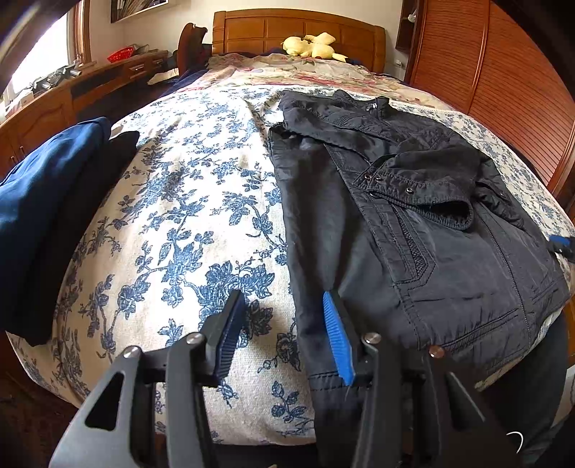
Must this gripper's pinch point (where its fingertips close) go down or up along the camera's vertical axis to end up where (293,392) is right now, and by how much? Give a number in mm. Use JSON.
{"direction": "down", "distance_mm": 45}

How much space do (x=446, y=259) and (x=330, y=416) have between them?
0.464ft

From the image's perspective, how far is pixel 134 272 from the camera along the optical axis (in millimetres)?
137

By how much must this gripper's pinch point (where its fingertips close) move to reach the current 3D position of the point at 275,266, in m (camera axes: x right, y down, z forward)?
(-0.006, -0.017, 0.015)

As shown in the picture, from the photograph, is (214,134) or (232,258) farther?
(214,134)

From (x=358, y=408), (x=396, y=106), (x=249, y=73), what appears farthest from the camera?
(x=249, y=73)

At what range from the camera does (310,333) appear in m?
0.106

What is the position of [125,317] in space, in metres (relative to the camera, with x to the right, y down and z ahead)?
(-0.107, 0.052, 0.113)

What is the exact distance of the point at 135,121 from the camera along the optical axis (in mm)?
410

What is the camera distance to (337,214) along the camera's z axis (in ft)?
0.558

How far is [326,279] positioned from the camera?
0.420ft

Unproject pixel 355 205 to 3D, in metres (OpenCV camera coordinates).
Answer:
(0.065, -0.031, 0.195)

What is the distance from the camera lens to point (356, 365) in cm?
6.4

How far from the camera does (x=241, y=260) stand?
0.148 metres

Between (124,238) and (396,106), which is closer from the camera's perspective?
(124,238)

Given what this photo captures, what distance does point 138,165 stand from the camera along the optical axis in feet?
0.811

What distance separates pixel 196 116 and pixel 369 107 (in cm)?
42.7

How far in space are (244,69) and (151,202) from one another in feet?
3.853

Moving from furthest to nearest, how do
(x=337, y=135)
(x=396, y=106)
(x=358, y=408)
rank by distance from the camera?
(x=396, y=106) > (x=337, y=135) > (x=358, y=408)

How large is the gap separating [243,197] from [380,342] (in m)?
0.180

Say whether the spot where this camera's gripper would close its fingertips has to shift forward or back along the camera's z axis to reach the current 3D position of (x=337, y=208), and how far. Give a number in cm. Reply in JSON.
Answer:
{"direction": "forward", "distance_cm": 4.6}

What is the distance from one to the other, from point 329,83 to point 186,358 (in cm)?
106.9

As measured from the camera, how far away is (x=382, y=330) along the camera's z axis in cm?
10.4

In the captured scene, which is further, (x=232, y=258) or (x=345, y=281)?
(x=232, y=258)

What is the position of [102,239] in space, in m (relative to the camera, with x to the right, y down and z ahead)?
(-0.170, 0.000, 0.155)

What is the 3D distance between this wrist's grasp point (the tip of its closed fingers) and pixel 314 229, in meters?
0.051

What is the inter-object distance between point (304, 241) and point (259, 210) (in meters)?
0.072
